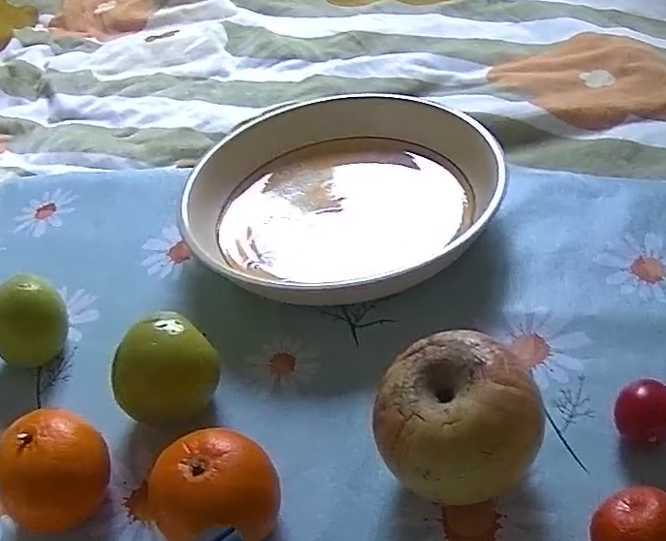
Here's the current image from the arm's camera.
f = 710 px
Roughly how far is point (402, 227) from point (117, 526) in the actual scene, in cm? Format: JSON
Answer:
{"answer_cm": 23.9}
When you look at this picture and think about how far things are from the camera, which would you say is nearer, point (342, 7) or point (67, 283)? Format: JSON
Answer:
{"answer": "point (67, 283)"}
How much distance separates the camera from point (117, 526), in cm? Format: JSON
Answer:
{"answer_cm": 32.3}
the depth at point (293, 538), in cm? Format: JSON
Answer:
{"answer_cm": 30.6}
